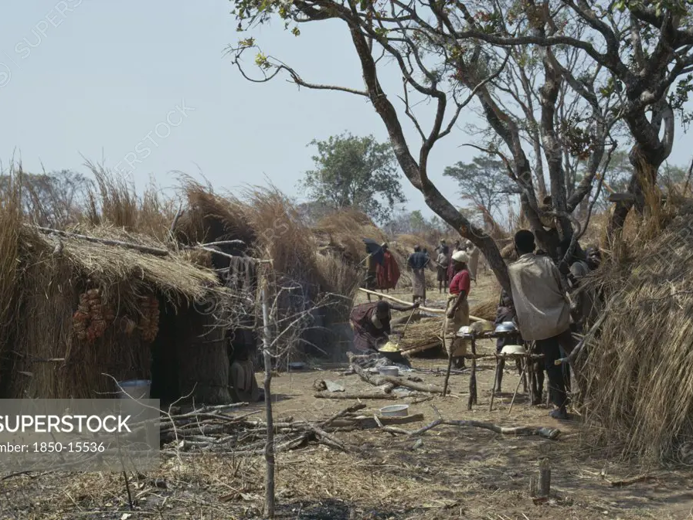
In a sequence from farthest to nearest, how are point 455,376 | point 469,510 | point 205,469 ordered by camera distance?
point 455,376 → point 205,469 → point 469,510

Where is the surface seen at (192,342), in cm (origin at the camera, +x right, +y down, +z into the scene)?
(-184, 99, 876)

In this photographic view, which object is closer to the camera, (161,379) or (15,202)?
(15,202)

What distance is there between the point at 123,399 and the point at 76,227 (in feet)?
7.11

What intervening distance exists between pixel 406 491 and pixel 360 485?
0.35 metres

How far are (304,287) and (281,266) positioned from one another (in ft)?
2.23

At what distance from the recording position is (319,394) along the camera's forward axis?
9136mm

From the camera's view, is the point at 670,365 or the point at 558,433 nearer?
the point at 670,365

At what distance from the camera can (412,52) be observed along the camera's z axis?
708 cm

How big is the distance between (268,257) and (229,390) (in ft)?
11.2

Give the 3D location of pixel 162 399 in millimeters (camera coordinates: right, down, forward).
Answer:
(-2279, 1733, 9059)

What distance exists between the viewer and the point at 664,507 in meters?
4.58

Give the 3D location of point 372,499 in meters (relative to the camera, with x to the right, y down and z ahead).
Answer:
(0.17, 1.60, 4.90)

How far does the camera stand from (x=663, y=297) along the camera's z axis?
18.4 ft

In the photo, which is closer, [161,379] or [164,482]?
[164,482]

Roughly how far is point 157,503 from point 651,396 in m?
3.58

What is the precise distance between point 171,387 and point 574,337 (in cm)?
509

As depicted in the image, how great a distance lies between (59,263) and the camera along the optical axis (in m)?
6.97

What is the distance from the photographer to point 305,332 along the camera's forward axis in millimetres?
13254

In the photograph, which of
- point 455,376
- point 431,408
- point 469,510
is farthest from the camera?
point 455,376

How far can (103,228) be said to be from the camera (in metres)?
8.28

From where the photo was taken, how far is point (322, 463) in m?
5.77

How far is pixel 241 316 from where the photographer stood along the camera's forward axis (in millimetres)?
8431
